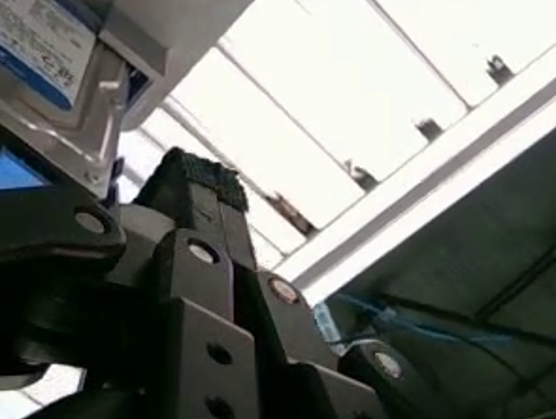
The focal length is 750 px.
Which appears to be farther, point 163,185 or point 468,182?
point 468,182

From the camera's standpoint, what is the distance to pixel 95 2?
1.073 ft

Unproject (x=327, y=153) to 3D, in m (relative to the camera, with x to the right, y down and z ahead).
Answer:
(0.023, -0.028, 0.390)

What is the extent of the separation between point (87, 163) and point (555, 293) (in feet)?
4.62

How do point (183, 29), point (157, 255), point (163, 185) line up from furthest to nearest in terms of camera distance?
1. point (183, 29)
2. point (163, 185)
3. point (157, 255)

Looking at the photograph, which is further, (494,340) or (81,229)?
(494,340)

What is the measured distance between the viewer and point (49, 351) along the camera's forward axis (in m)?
0.10

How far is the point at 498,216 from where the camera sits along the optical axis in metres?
1.42

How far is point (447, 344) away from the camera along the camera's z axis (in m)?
1.51

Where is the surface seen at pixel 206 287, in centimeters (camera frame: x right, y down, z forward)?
(-1.1, 1.2, 11.1)

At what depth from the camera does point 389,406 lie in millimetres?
112

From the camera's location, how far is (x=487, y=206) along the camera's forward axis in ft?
4.63

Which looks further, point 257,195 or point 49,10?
point 257,195

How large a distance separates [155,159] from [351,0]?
4.73 inches

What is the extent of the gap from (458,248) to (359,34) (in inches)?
44.62

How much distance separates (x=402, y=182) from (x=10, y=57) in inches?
9.06

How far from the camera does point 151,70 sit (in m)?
0.31

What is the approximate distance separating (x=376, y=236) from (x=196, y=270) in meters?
0.31

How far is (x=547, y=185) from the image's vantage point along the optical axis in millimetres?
1402

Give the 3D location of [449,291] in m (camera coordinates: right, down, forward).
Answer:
(0.318, 0.157, 1.489)

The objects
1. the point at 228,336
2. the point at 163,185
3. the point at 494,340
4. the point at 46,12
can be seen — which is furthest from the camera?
the point at 494,340

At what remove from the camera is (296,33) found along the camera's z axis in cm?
35.7

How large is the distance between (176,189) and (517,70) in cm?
27.0
